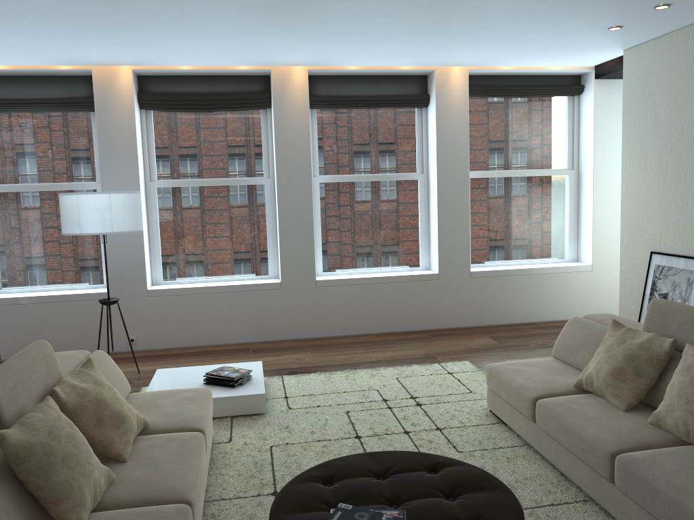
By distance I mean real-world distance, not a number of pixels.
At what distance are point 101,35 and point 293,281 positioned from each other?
3119mm

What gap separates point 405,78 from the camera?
704 cm

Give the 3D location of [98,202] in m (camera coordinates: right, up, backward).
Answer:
(-2.14, 0.50, -5.17)

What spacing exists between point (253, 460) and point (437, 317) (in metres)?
3.82

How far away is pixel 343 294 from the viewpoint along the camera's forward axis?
22.6 feet

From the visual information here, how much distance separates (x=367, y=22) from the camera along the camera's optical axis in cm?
481

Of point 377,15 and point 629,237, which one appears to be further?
point 629,237

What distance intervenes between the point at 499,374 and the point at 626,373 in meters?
0.93

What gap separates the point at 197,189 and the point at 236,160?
1.84 ft

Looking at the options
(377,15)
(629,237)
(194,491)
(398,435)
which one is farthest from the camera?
(629,237)

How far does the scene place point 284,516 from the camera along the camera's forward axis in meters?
2.43

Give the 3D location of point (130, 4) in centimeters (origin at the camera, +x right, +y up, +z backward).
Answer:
(-150, 178, -417)

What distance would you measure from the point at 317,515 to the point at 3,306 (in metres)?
5.24

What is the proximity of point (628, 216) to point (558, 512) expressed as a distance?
4039 mm

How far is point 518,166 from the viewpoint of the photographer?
747cm

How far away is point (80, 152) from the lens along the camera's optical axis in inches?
260

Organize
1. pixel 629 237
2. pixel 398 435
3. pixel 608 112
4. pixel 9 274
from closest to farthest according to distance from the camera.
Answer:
pixel 398 435 → pixel 629 237 → pixel 9 274 → pixel 608 112

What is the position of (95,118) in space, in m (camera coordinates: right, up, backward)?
(-2.76, 1.55, -6.59)

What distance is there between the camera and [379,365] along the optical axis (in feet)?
18.8

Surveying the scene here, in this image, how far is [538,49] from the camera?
596 cm

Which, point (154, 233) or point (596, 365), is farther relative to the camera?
point (154, 233)

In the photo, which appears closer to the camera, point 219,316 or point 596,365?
point 596,365

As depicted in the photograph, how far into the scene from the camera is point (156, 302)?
6546mm
